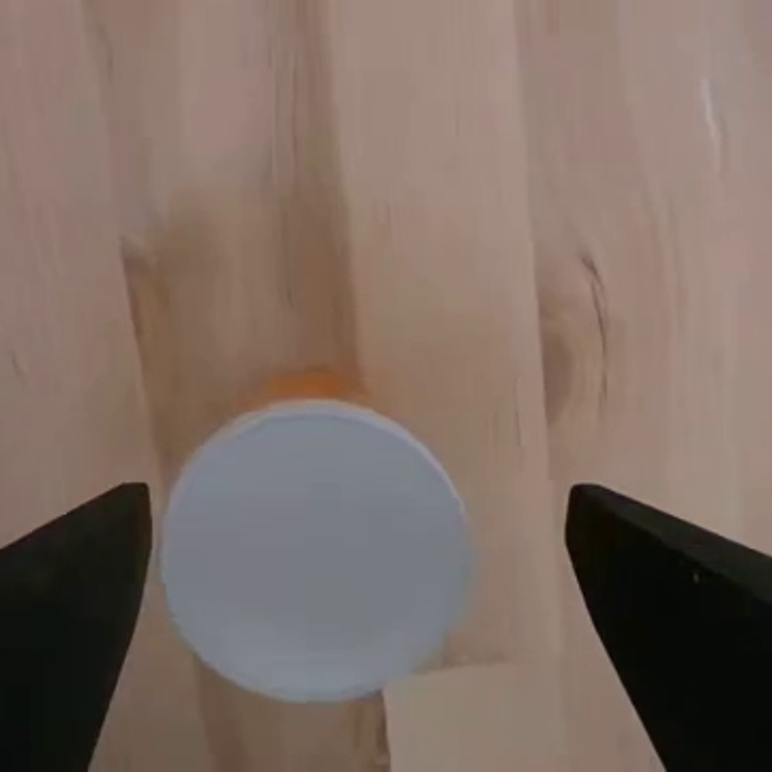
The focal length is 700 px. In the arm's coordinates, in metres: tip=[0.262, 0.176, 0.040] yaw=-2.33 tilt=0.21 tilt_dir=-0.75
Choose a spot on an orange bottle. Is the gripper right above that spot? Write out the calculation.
Orange bottle: pixel (316, 545)
Spot straight below the gripper: (369, 506)
Error right in the image ≈ -0.009 m
Error up in the image ≈ -0.001 m
Image right, in the arm's axes = (cos(yaw), sin(yaw)) = (cos(-2.33), sin(-2.33)) = (-0.688, -0.725)
Image up, in the arm's axes = (-sin(yaw), cos(yaw)) = (0.725, -0.688)
Move = error right * image right + error up * image up = -0.009 * (-0.688, -0.725) + (-0.001) * (0.725, -0.688) = (0.005, 0.007) m
Goal = tip + move = (0.262, 0.176) + (0.005, 0.007) = (0.267, 0.183) m
Distance to move = sqrt(0.005^2 + 0.007^2) = 0.009 m
Lined up (within 0.02 m)? 0.009 < 0.02, so yes
